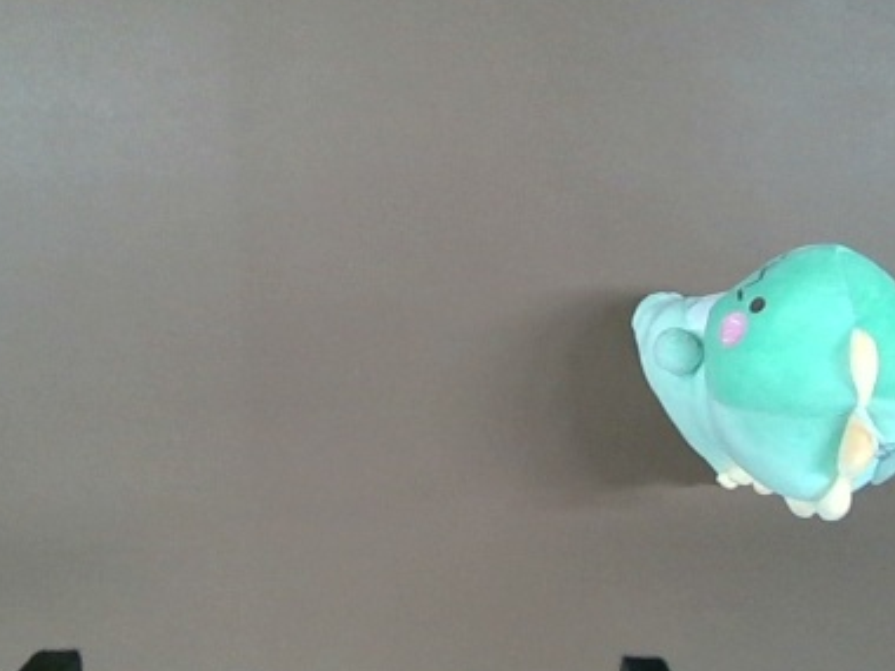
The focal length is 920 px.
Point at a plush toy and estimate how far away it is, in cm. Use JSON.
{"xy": [794, 377], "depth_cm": 42.0}
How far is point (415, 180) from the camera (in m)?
0.580
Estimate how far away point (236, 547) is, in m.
0.615
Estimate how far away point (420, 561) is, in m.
0.616
